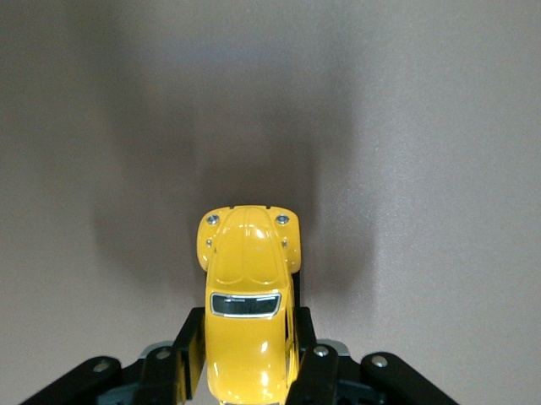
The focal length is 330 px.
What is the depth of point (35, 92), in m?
0.16
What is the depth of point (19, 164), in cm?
16.9
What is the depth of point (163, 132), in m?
0.16
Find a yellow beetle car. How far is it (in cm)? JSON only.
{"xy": [248, 244], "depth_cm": 13.4}
